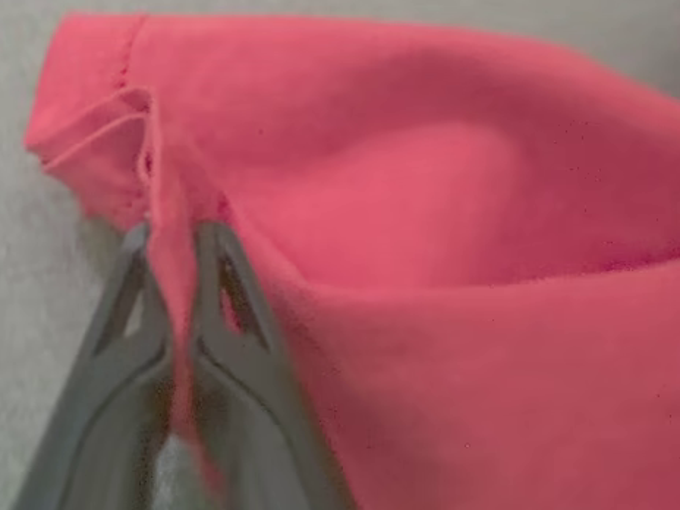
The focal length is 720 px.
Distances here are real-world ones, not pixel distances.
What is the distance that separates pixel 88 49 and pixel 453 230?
73 millimetres

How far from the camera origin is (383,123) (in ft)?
0.39

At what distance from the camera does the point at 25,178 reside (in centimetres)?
13.2

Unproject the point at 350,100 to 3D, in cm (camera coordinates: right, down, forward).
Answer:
(0.2, -2.5, 11.9)

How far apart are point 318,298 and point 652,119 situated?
0.06 metres

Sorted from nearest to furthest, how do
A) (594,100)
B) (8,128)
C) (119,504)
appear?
(119,504), (594,100), (8,128)

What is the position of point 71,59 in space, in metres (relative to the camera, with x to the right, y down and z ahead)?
(-0.050, -0.037, 0.125)

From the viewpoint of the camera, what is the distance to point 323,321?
0.316ft

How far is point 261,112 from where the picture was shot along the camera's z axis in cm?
11.9

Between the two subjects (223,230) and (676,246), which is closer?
(223,230)

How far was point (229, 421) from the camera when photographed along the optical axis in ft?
0.25

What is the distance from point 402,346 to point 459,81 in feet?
0.15

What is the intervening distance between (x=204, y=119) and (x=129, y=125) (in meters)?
0.01

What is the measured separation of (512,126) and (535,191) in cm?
1.1

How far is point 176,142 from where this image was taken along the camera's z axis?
113mm

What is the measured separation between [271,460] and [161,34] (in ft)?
0.28

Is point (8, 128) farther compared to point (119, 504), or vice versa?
point (8, 128)

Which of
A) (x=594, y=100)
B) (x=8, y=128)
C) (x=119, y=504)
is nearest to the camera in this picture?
(x=119, y=504)

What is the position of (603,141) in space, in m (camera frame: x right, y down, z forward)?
(0.038, -0.017, 0.116)

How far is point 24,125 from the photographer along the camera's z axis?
0.467 feet

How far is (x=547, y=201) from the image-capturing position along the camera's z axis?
0.390ft

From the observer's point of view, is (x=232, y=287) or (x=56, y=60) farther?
(x=56, y=60)

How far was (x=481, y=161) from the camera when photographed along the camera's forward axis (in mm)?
117
